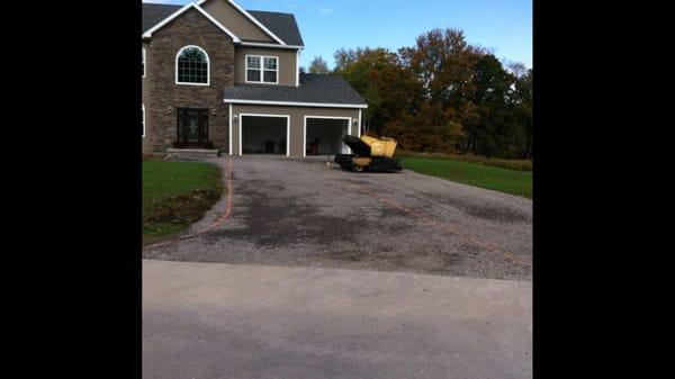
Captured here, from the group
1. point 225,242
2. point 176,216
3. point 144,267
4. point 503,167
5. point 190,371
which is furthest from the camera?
point 503,167

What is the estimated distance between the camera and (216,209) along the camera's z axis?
1068cm

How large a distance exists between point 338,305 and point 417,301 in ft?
2.43

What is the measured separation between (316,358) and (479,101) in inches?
1698

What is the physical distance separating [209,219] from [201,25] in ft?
65.9

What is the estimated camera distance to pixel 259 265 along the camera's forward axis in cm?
601

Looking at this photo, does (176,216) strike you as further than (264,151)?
No

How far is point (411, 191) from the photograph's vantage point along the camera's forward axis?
1470 centimetres

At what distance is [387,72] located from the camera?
131 feet

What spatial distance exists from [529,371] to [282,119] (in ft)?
92.4

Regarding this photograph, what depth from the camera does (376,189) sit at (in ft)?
49.4

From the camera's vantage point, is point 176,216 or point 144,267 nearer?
point 144,267

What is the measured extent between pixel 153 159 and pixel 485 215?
16.1 m

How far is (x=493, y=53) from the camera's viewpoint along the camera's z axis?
4406 centimetres

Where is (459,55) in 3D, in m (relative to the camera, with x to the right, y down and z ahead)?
(9.53, -10.45, 40.72)

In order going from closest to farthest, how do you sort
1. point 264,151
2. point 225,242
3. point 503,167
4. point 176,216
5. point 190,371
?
point 190,371 < point 225,242 < point 176,216 < point 503,167 < point 264,151

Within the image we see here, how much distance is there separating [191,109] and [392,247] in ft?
71.1

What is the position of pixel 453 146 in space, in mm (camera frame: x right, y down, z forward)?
(8673, -3184, 38844)

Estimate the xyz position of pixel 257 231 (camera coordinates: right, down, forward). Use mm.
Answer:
(-1321, 683, 8562)

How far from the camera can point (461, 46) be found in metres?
41.4

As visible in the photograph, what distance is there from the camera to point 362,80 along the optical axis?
43.8 metres

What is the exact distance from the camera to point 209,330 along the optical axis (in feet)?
13.0
